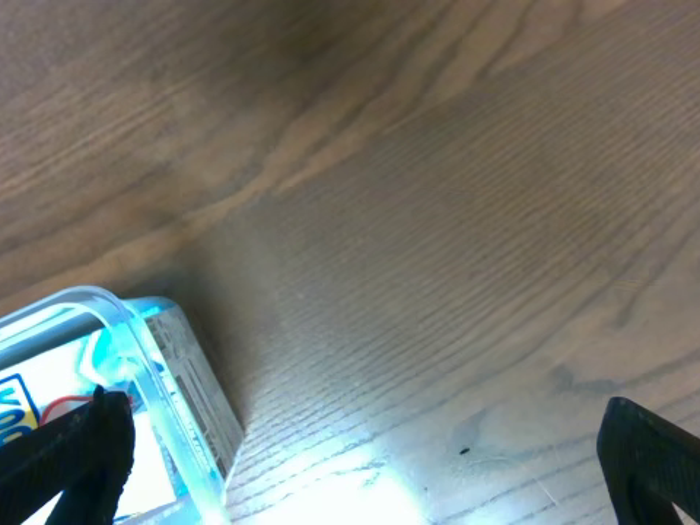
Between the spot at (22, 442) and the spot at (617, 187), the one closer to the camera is the spot at (22, 442).
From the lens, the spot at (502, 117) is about 0.29 m away.
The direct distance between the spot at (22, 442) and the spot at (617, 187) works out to 0.32 m.
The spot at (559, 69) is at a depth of 0.29 m.
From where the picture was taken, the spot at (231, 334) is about 0.29 m away.
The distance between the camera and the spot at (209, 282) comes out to 0.29 m.
